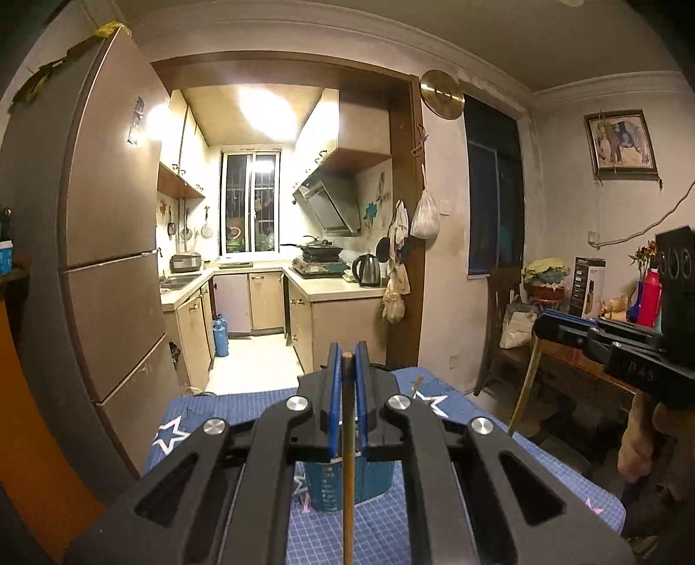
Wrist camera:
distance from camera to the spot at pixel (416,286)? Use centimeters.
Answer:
Looks like 148.1 cm.
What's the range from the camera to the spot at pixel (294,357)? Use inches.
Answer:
96.2 in.
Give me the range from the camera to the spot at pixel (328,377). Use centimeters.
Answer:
9.4 cm from the camera.
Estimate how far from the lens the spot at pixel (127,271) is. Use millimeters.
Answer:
Around 639 mm.
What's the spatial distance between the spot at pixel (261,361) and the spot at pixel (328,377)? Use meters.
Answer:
It comes to 2.462 m.
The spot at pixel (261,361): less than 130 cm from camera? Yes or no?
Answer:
No
